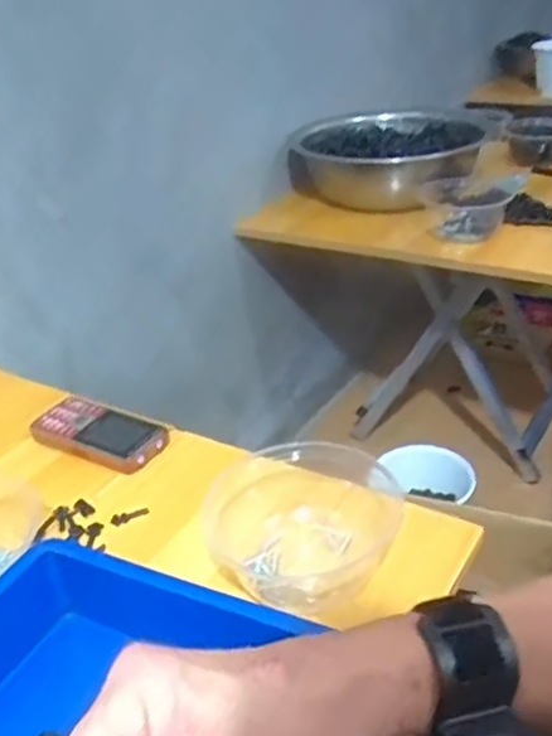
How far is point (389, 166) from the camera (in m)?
1.202
